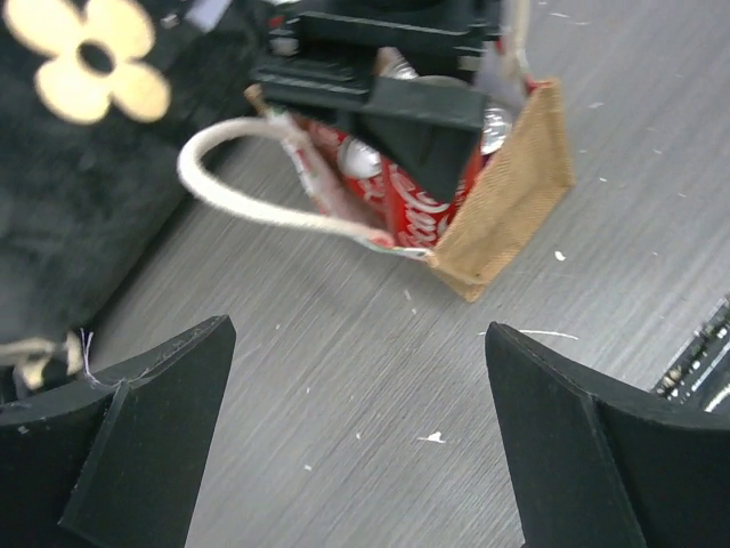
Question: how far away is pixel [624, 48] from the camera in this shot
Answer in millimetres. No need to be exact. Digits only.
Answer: 416

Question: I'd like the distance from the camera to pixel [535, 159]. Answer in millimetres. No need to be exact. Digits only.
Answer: 318

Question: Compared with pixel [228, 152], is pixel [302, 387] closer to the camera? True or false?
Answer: True.

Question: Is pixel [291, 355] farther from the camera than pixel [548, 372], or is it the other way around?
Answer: pixel [291, 355]

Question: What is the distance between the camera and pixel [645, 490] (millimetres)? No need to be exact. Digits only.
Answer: 66

